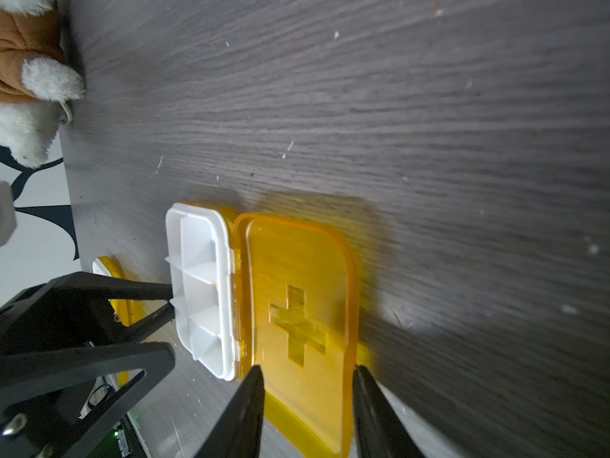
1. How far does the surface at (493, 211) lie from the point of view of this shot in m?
0.065 m
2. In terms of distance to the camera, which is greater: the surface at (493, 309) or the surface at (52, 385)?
The surface at (52, 385)
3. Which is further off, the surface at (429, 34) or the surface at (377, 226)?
The surface at (377, 226)
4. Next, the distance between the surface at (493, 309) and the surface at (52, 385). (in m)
0.178 m
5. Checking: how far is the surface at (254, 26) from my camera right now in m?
0.112 m
